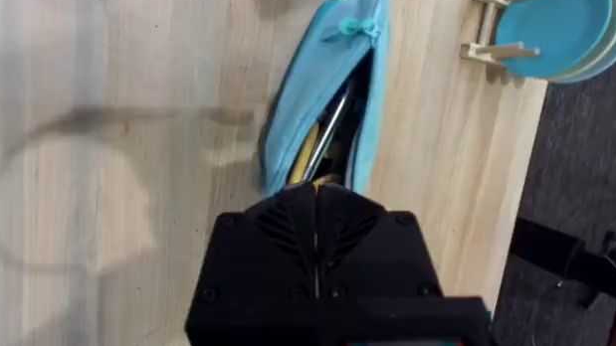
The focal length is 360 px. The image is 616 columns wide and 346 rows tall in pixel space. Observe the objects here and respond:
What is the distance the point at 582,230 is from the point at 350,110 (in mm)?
2460

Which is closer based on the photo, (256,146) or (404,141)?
(256,146)

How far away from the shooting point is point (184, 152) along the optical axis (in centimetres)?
33.8

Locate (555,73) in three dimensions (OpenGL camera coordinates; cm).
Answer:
(26.4, 10.7, -38.1)

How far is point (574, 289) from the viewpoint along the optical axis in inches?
86.19

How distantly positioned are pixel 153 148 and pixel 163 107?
38 mm

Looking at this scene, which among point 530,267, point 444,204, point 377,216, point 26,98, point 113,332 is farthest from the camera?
point 530,267

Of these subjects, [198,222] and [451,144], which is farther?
[451,144]

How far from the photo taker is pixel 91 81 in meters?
0.298

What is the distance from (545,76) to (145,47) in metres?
0.403

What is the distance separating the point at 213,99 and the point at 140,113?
6.3 cm

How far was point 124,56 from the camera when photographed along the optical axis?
303mm

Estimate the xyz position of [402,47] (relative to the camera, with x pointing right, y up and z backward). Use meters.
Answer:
(0.106, 0.141, -0.403)

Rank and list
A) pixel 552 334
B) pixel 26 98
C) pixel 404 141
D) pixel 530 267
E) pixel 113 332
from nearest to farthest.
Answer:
1. pixel 26 98
2. pixel 113 332
3. pixel 404 141
4. pixel 530 267
5. pixel 552 334

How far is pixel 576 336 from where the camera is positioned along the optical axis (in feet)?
7.512

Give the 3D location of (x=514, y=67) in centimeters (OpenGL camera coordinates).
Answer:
(23.9, 12.3, -41.4)

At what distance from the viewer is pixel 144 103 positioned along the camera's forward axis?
31.7 cm

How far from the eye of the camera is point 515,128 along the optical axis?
0.501 meters

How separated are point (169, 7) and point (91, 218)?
19.4 centimetres

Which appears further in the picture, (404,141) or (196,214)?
(404,141)

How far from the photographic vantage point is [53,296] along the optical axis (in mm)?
322

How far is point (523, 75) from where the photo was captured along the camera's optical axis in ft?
1.328

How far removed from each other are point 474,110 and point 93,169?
432mm
